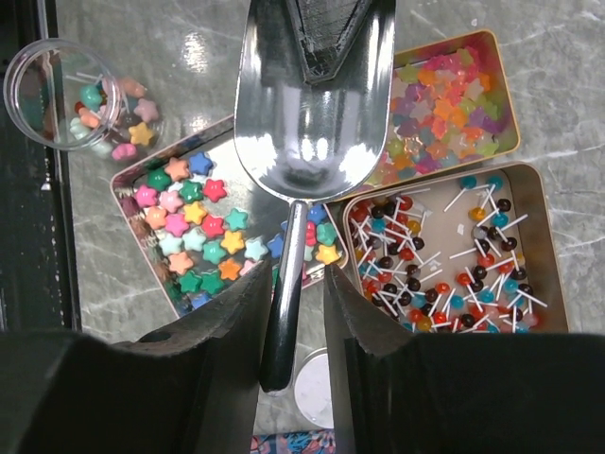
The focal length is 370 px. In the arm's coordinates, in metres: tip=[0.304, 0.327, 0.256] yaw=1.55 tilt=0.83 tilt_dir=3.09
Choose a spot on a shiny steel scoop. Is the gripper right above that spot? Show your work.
Shiny steel scoop: at (309, 141)
Spot straight below the gripper: (296, 271)
Error right in the image ≈ 0.005 m
Error up in the image ≈ 0.051 m
Image right, in the arm's axes = (cos(yaw), sin(yaw)) = (cos(1.55), sin(1.55)) = (0.021, 1.000)
Image up, in the arm's axes = (-sin(yaw), cos(yaw)) = (-1.000, 0.021)
Move = error right × image right + error up × image up = 0.005 × (0.021, 1.000) + 0.051 × (-1.000, 0.021) = (-0.051, 0.006) m
Target = tip + move = (0.304, 0.327) + (-0.051, 0.006) = (0.253, 0.333) m
Length of the move = √((-0.051)² + 0.006²) = 0.051 m
Lined up (within 0.02 m)? 0.051 ≥ 0.02, so no
